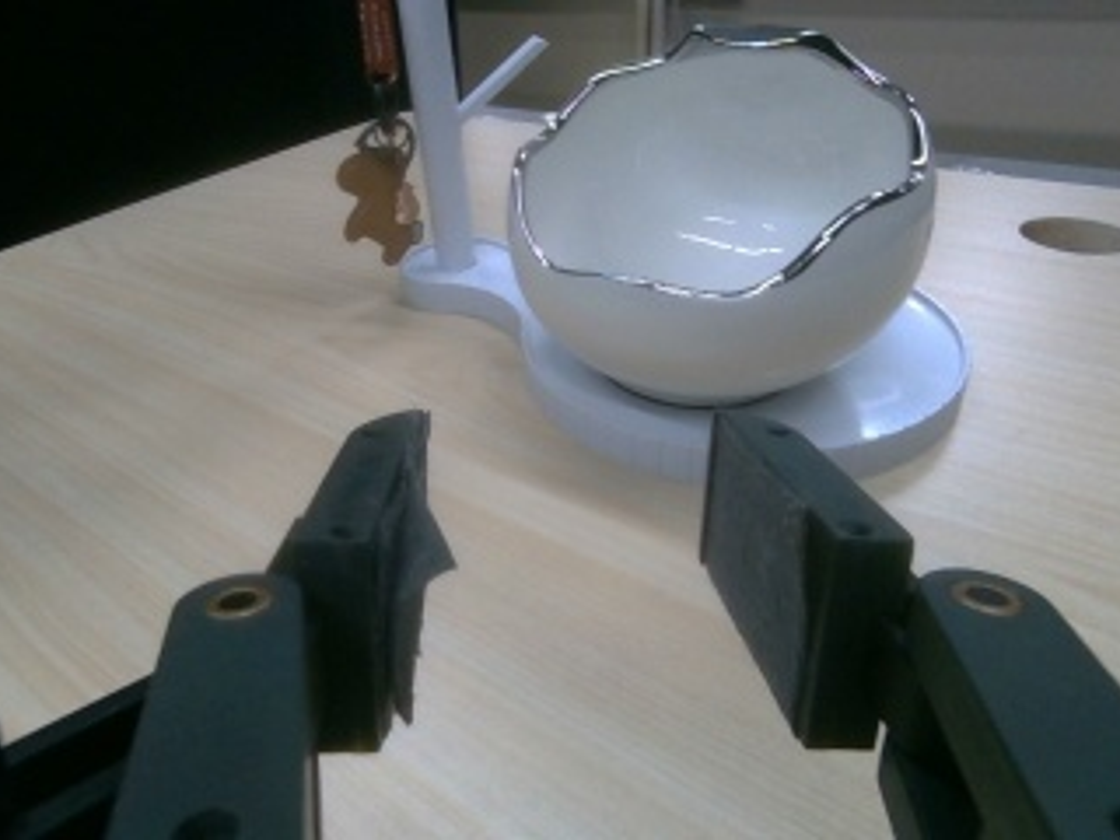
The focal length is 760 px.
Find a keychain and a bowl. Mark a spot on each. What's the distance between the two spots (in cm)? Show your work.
Keychain: at (383, 222), depth ~ 37.9 cm
Bowl: at (726, 176), depth ~ 28.9 cm
Gap across the image ~ 14.4 cm
Depth gap = 37.9 - 28.9 = 9.0 cm
Straight-line distance = sqrt(gap across the image**2 + depth gap**2) = sqrt(14.4**2 + 9.0**2) = 17.0 cm
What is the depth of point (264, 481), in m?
0.27
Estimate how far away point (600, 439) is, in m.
0.26
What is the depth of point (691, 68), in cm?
26.9
